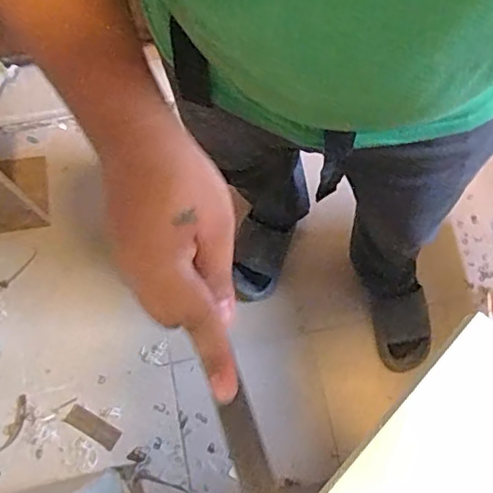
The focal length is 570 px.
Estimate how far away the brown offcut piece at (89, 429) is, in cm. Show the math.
Edges: (69, 411), (117, 443)
True size: about 11.6 cm
Size in pixels = sqrt((117 - 69)^2 + (443 - 411)^2) = 58 px
Distance from the camera = focal length * true size / size in pixels = 570 * 11.6 / 58 = 114.0 cm
